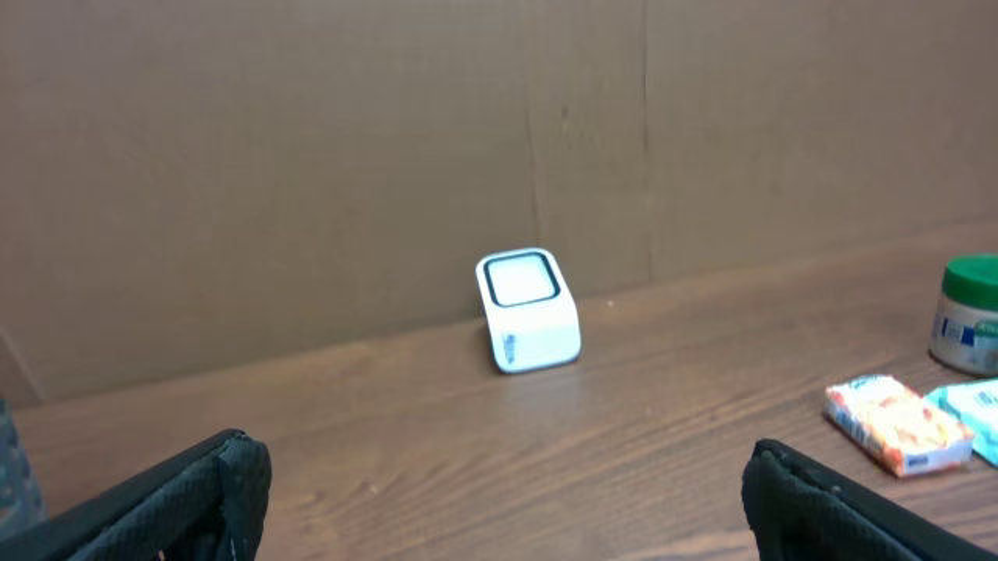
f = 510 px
Q: What is the lateral distance, with direction, from the gripper tips to the teal wipes pack?
A: 0.34m to the right
Q: How deep is the teal wipes pack relative to the fingertips, in the gripper's pointing direction?
A: 0.22m
